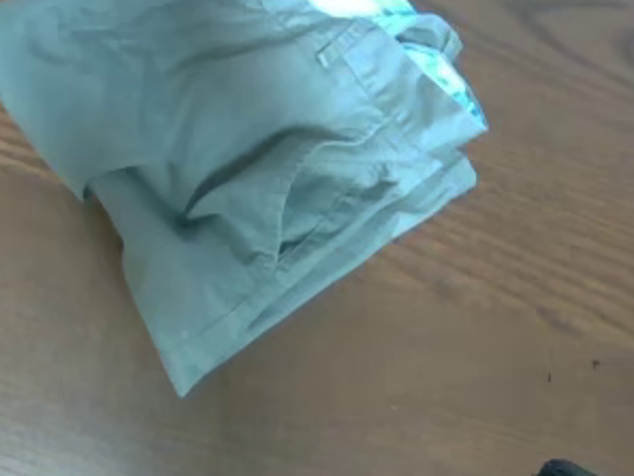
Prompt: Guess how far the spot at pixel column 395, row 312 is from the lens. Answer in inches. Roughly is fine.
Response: 19

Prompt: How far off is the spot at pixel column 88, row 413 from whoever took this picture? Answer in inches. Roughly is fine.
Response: 16

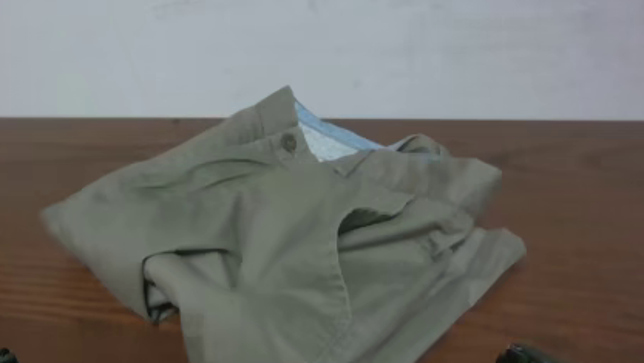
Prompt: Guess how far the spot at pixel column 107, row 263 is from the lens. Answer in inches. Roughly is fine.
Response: 12

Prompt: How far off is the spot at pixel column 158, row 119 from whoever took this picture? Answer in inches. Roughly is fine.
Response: 24

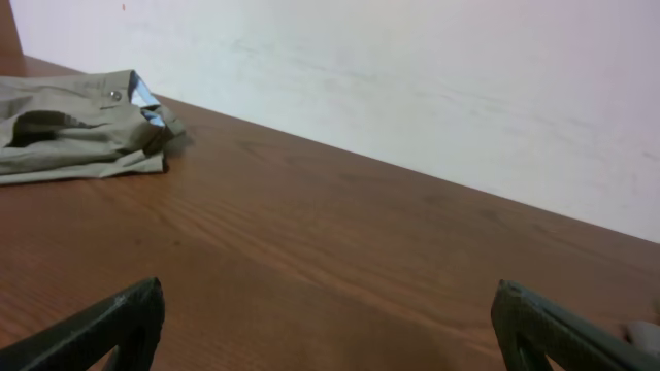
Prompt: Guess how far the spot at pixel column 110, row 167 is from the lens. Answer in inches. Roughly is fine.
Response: 17

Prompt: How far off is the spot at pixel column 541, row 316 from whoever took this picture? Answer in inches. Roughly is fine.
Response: 3

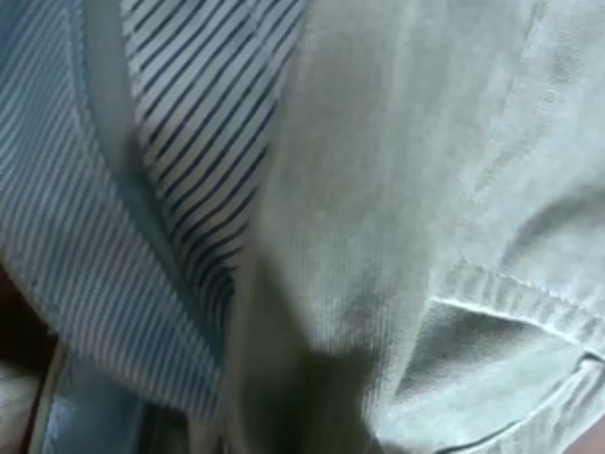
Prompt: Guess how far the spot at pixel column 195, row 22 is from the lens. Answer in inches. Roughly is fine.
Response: 3

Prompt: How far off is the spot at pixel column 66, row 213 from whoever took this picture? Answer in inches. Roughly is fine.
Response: 3

